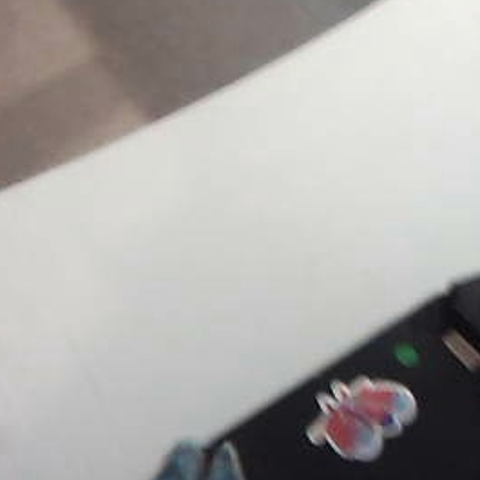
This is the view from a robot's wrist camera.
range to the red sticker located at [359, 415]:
35.3 centimetres
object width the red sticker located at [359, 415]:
3.6 centimetres
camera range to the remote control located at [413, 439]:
34.9 centimetres
